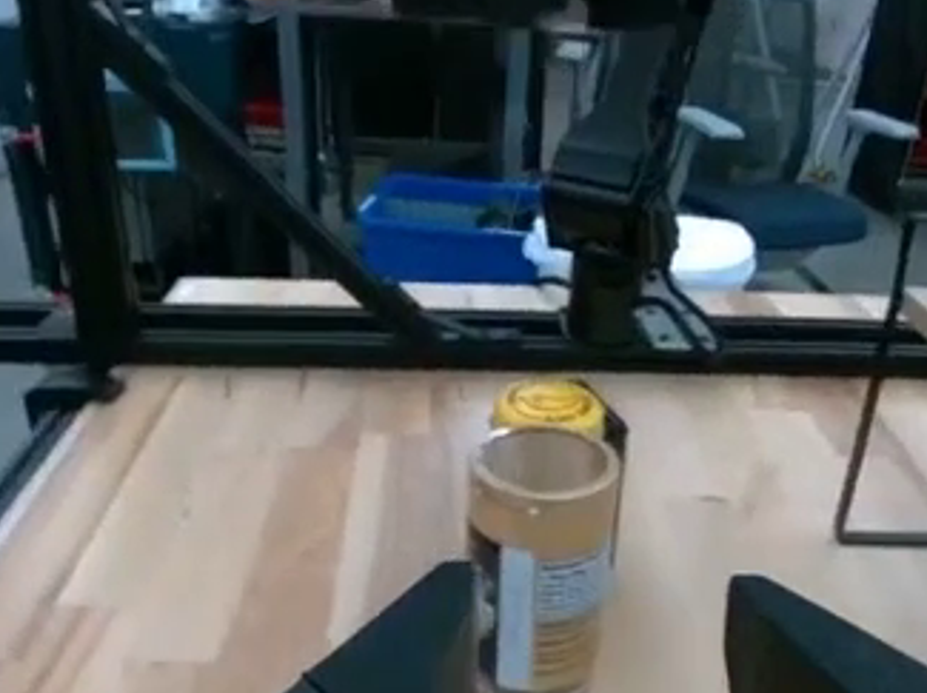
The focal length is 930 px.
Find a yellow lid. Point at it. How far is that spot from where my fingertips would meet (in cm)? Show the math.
Where the fingertips would meet: pixel (608, 611), depth ≈ 10.9 cm
Yellow lid: pixel (537, 403), depth ≈ 40.1 cm
Forward = object depth - fingertip depth = 40.1 - 10.9 = 29.2 cm
Right of the fingertips ≈ -0.2 cm
Down from the fingertips ≈ -4.0 cm
Straight-line distance = sqrt(forward^2 + right^2 + down^2) = sqrt(29.2^2 + (-0.2)^2 + (-4.0)^2) = 29.5 cm
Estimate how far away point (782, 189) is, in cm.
290.2
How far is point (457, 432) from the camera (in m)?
0.607
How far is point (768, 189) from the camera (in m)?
2.890
